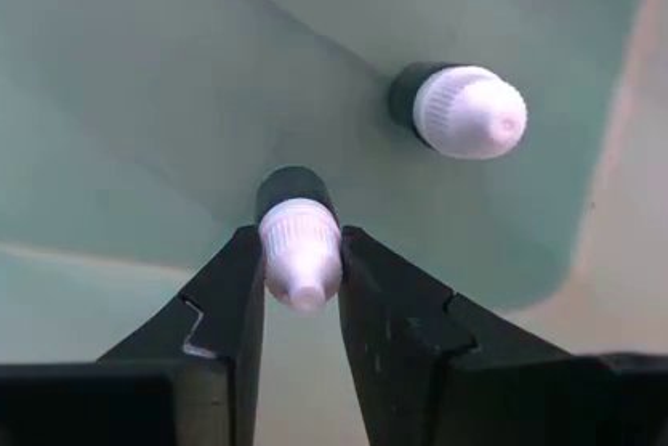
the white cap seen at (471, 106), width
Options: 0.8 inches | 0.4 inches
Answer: 0.8 inches
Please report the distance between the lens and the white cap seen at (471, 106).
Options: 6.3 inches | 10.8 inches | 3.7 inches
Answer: 3.7 inches
